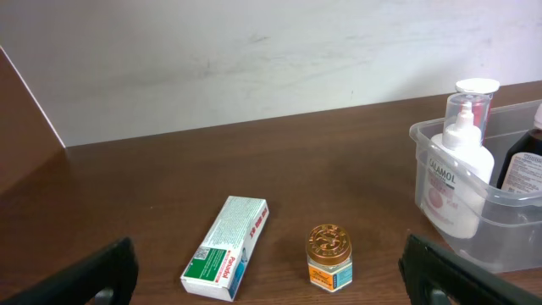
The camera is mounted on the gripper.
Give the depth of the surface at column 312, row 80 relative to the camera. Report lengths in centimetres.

around 59.0 centimetres

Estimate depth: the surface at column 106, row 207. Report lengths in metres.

around 0.430 metres

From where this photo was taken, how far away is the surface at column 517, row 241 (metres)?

around 0.232 metres

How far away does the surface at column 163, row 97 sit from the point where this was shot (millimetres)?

around 616 millimetres

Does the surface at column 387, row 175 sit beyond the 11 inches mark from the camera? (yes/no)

yes

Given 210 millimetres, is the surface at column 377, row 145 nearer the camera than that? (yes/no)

no

